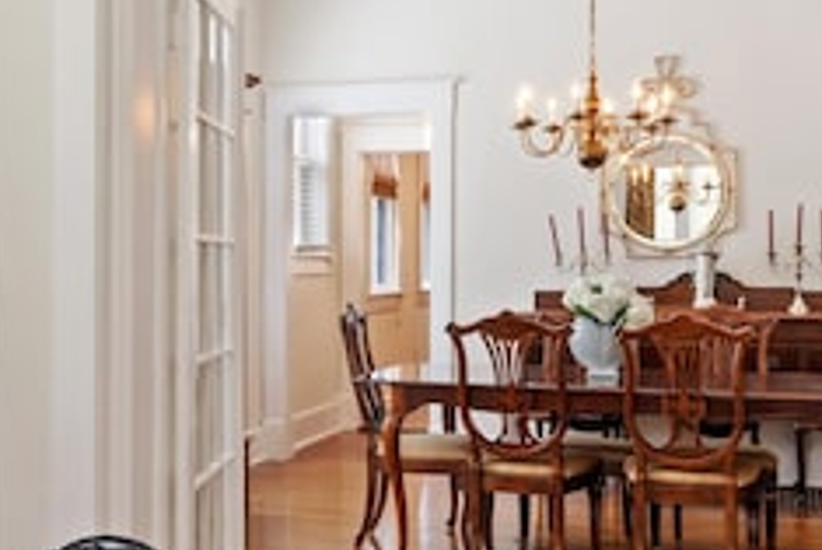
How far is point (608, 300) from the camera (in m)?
5.316
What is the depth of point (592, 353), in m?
5.359
